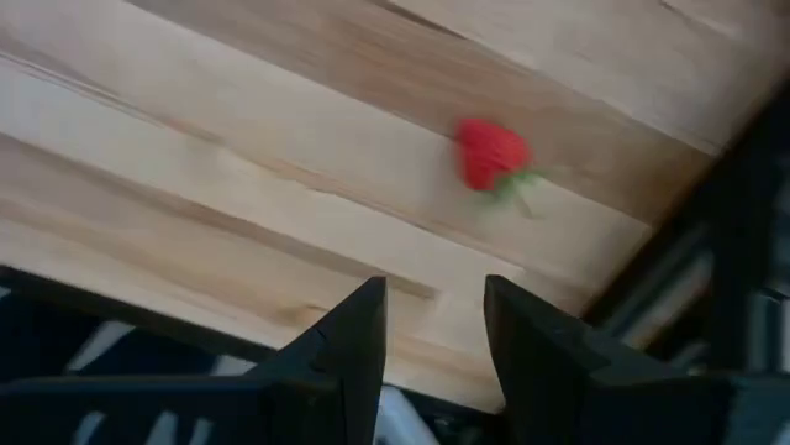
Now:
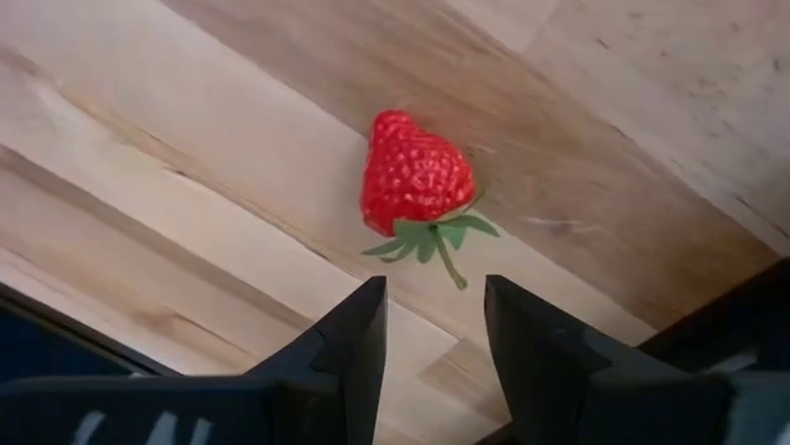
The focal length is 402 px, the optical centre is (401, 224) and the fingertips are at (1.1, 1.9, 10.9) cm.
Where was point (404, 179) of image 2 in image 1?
[491, 159]
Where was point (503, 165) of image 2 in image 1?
[536, 136]
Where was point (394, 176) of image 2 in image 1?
[485, 159]
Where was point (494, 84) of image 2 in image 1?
[525, 90]
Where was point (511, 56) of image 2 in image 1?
[533, 72]
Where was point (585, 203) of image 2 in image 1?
[590, 150]
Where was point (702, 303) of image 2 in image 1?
[675, 199]
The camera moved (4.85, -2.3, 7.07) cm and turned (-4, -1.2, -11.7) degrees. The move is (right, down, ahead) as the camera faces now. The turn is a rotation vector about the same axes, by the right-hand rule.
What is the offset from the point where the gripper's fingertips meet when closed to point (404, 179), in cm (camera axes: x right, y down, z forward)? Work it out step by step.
In image 1: (491, 159)
Lens distortion: small
Without the rotation = (491, 159) rotated by (4, 1.2, 11.7) degrees = (515, 151)
Parallax in x = 515 - 404 = 111 px
Pixels from centre = 515 - 401 = 114 px
Depth = (focal length * move right - pixels from centre * move ahead) / parallax = (402 * 4.85 - 114 * 7.07) / 111 = (1949.7 - 805.98) / 111 = 1143.72 / 111 = 10.3 cm
Right of the camera = (x - centre x) * depth / focal length = (404 - 401) * 10.3 / 402 = 0.1 cm
Down from the camera = (y - centre y) * depth / focal length = (179 - 224) * 10.3 / 402 = -1.2 cm
From the fingertips = (right, down, depth) - fingertips = (0.1, -1.2, 10.3) - (1.1, 1.9, 10.9) = (-1.0, -3.1, -0.6) cm
Between the fingers? no
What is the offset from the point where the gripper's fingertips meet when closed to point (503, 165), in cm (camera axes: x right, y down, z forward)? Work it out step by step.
In image 1: (536, 136)
Lens distortion: small
Without the rotation = (536, 136) rotated by (4, 1.2, 11.7) degrees = (566, 137)
Parallax in x = 566 - 503 = 63 px
Pixels from centre = 566 - 401 = 165 px
Depth = (focal length * move right - pixels from centre * move ahead) / parallax = (402 * 4.85 - 165 * 7.07) / 63 = (1949.7 - 1166.55) / 63 = 783.15 / 63 = 12.4 cm
Right of the camera = (x - centre x) * depth / focal length = (503 - 401) * 12.4 / 402 = 3.1 cm
Down from the camera = (y - centre y) * depth / focal length = (165 - 224) * 12.4 / 402 = -1.8 cm
From the fingertips = (right, down, depth) - fingertips = (3.1, -1.8, 12.4) - (1.1, 1.9, 10.9) = (2.0, -3.7, 1.5) cm
Between the fingers? no
